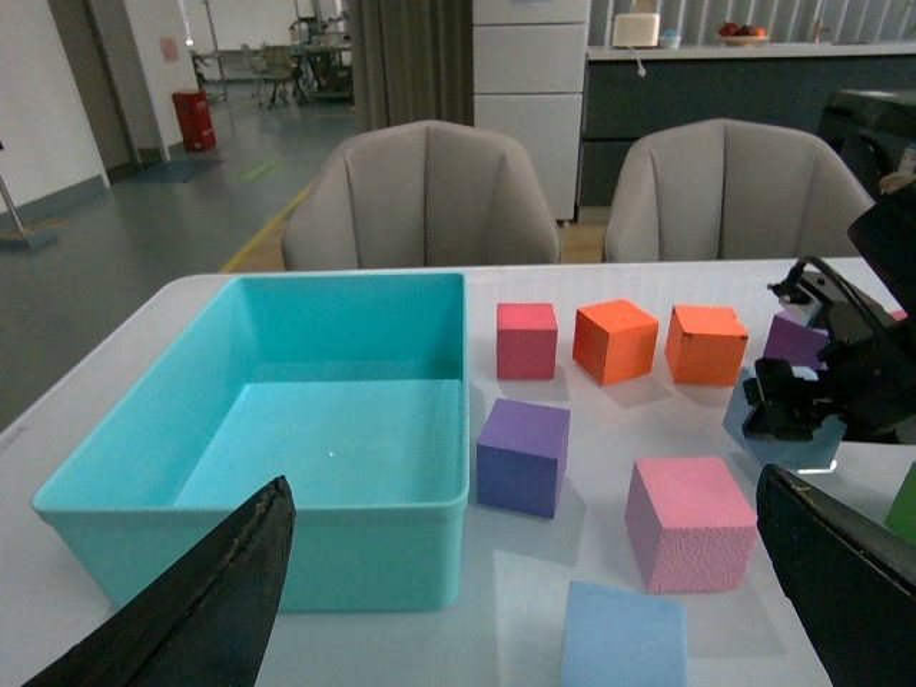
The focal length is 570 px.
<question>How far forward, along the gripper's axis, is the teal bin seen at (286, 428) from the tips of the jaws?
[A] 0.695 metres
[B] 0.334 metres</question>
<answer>B</answer>
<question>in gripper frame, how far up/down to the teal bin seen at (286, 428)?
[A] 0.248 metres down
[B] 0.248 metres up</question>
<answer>A</answer>
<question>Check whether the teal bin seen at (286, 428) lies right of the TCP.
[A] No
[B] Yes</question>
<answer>A</answer>
